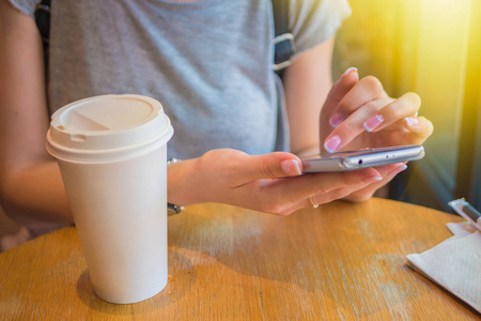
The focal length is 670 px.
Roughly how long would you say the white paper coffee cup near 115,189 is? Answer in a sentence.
I make the white paper coffee cup near 115,189 about 16.1cm.
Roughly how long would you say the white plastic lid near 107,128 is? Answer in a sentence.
I make the white plastic lid near 107,128 about 9.3cm.
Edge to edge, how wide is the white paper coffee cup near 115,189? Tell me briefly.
Best guess: 7.5cm.
